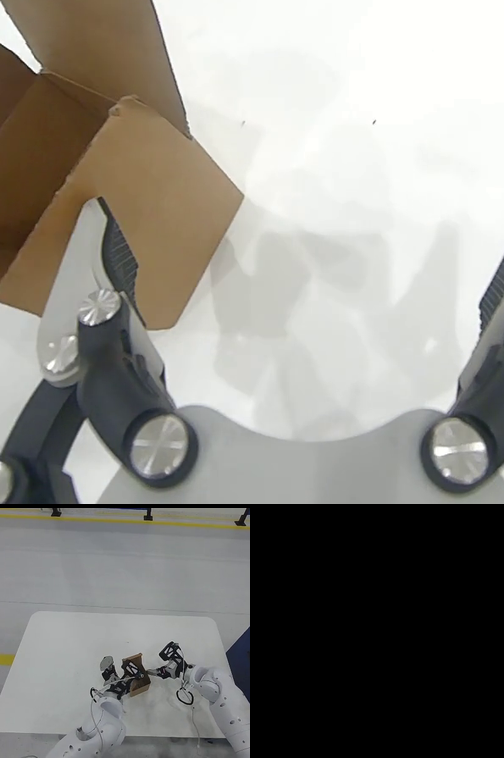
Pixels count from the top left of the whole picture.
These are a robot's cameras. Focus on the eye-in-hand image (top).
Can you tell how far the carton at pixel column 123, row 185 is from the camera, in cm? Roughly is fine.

It's 13 cm away.

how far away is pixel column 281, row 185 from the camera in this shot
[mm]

About 225 mm.

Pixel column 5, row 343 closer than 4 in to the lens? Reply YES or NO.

NO

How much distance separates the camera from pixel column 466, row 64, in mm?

213 mm.

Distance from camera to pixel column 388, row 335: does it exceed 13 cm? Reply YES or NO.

YES

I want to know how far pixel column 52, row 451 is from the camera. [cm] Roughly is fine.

8 cm from the camera.

